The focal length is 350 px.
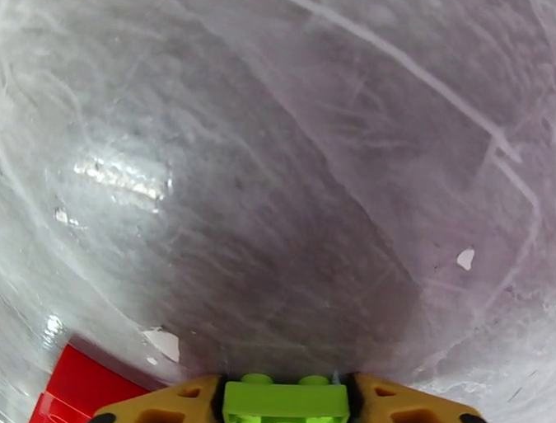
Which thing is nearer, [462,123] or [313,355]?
[462,123]

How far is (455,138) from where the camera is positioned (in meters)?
0.054

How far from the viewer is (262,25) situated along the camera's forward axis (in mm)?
46

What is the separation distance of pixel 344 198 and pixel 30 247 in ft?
0.244

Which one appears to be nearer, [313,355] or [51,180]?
[51,180]

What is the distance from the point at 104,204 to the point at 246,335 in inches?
1.73

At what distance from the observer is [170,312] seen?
0.076m

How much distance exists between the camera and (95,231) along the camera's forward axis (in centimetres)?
6.5

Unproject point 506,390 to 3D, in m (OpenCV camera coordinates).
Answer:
(0.092, 0.071, 0.100)

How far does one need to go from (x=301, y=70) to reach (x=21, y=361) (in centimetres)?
14.3

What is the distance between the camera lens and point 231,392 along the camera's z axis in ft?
0.258

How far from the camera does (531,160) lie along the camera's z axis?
0.055 meters

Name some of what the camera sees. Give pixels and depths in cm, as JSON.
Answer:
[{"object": "lime brick", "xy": [285, 415], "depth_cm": 7.5}]

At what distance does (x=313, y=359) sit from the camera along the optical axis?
0.083 m

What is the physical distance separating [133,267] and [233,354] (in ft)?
0.112

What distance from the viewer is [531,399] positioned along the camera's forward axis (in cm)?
11.0

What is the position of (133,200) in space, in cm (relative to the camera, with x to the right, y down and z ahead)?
(-2.7, -0.2, 6.1)
